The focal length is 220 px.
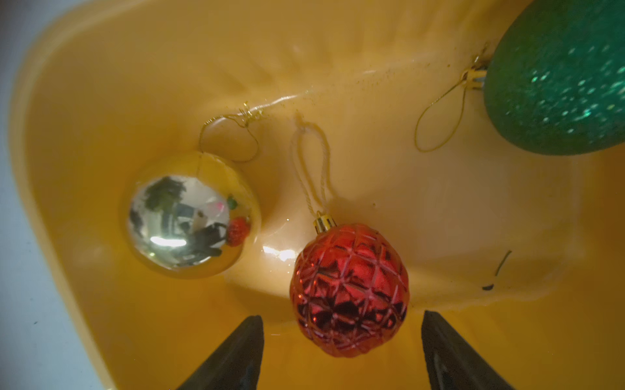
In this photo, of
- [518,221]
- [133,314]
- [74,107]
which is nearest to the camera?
[74,107]

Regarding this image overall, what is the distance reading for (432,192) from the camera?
127mm

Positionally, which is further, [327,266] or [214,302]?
[214,302]

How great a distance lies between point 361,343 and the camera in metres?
0.083

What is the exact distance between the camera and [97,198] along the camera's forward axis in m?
0.087

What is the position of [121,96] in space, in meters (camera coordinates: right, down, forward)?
(-0.076, -0.037, 0.082)

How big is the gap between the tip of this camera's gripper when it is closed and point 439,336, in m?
0.046

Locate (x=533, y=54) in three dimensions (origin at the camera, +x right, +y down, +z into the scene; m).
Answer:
(0.078, -0.051, 0.081)

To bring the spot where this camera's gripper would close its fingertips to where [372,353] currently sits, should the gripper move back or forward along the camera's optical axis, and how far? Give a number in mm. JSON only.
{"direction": "back", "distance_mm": 19}

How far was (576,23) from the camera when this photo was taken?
0.072 meters

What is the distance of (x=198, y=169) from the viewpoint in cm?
9.5

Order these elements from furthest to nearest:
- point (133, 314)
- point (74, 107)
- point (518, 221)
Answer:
point (518, 221) > point (133, 314) > point (74, 107)

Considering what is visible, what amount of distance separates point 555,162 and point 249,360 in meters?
0.176

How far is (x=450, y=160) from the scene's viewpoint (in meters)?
0.123

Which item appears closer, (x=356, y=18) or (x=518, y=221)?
(x=356, y=18)

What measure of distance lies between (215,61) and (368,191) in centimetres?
9.5

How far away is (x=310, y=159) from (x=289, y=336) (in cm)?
11.3

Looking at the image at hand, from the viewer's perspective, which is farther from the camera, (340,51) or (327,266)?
(340,51)

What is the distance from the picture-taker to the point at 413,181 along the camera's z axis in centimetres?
12.7

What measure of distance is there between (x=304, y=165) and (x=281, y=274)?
0.069 metres

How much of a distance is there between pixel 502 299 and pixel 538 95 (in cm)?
11.2

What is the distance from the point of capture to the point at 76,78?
0.071 meters

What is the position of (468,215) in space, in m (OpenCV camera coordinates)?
(0.084, 0.007, 0.128)

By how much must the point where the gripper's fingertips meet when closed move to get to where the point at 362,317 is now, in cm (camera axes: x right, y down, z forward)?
(1.3, -1.1, -1.5)

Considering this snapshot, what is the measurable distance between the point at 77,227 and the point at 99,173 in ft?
0.067

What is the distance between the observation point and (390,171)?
12.7 centimetres

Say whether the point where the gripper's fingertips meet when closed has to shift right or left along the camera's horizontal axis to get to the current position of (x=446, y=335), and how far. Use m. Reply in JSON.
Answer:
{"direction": "right", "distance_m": 0.037}
